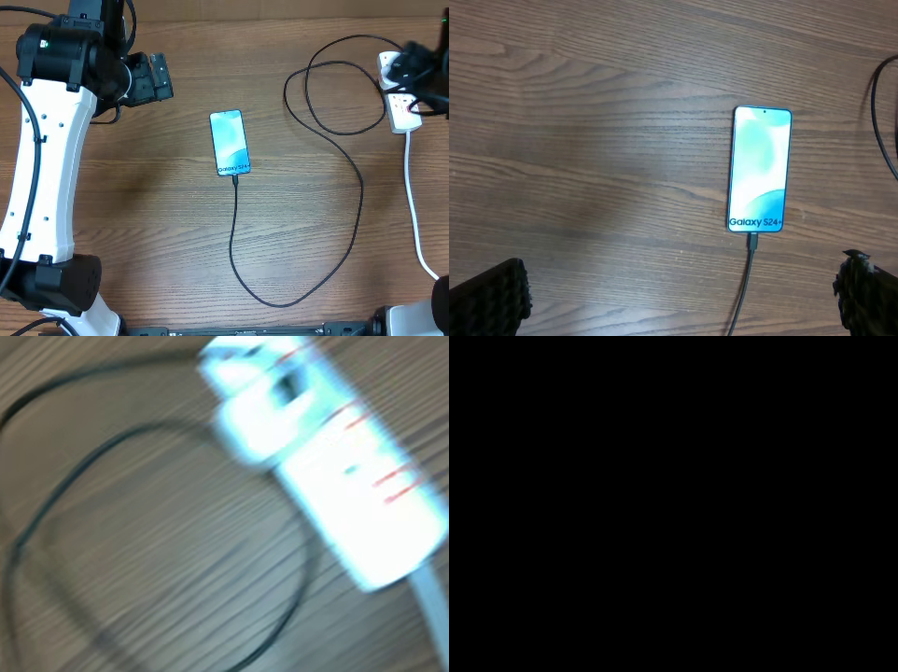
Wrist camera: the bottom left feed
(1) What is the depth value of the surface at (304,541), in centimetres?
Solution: Around 34 centimetres
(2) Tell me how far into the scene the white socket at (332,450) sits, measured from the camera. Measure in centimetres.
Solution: Around 32 centimetres
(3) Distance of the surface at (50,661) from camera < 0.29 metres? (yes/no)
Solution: No
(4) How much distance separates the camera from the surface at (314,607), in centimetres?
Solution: Around 33 centimetres
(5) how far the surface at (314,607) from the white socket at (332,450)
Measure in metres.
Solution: Around 0.10 metres
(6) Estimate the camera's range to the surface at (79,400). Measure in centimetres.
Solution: Around 41 centimetres
